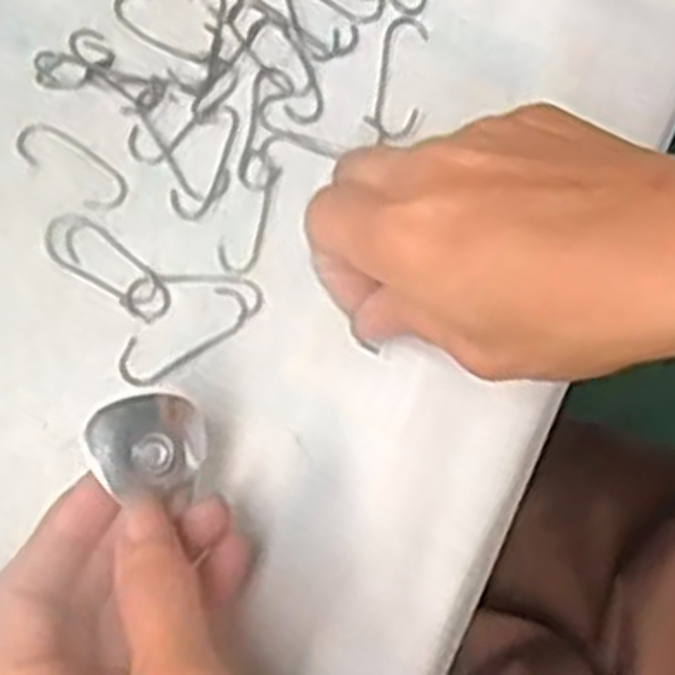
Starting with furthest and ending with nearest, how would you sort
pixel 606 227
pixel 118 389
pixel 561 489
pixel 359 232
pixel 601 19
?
pixel 561 489, pixel 601 19, pixel 118 389, pixel 359 232, pixel 606 227

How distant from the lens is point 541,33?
15.72 inches

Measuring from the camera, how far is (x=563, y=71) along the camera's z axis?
396mm

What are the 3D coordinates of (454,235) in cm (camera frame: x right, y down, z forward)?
(2.9, -2.5, 29.5)

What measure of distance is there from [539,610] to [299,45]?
26.9 cm

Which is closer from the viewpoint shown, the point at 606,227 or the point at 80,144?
the point at 606,227

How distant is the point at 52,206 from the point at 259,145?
0.071m

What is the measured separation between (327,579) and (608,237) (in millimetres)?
132

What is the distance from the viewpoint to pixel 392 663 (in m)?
0.339

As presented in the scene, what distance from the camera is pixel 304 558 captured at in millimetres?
347

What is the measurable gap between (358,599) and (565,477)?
0.653 ft

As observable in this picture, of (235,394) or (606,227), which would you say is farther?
(235,394)

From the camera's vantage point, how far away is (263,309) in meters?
0.371

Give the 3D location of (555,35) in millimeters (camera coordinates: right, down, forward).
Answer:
(72, -101, 399)

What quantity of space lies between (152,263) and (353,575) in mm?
117

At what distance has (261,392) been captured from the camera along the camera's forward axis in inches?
14.31

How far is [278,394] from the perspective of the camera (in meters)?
0.363

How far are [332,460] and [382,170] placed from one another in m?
0.089

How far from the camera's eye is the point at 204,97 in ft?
1.282

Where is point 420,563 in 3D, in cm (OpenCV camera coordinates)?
(2.4, 6.7, 34.8)

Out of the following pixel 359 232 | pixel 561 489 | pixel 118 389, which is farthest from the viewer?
pixel 561 489

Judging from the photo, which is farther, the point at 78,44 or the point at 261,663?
the point at 78,44

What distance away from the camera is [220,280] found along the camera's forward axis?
37.3cm
